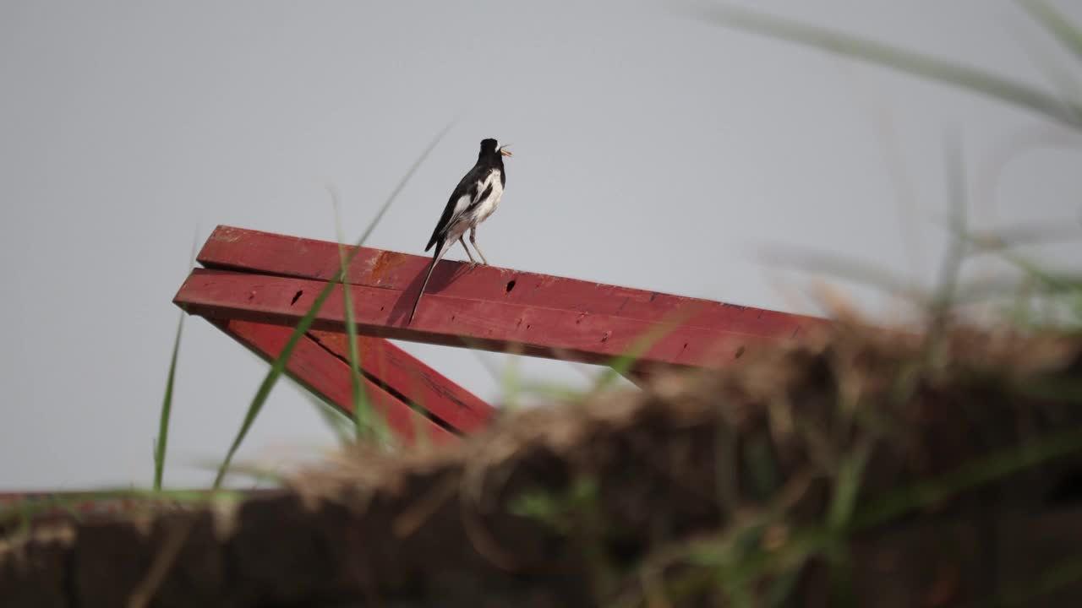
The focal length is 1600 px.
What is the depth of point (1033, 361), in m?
1.026
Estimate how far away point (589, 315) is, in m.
1.591
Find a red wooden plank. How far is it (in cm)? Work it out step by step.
Pixel: (483, 283)
Edges: (203, 248), (826, 322)
Apparent size = sqrt((826 - 203)^2 + (322 - 248)^2) = 627 px
Physical size: about 63.0 cm
Depth = focal length * physical size / apparent size = 1600 * 63.0 / 627 = 160.8 cm
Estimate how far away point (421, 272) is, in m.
1.618
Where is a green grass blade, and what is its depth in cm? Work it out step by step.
Pixel: (311, 316)
Edges: (216, 488), (447, 124)
Apparent size = sqrt((447 - 216)^2 + (488 - 124)^2) = 431 px
Physical size: about 33.3 cm
Depth = focal length * physical size / apparent size = 1600 * 33.3 / 431 = 123.6 cm
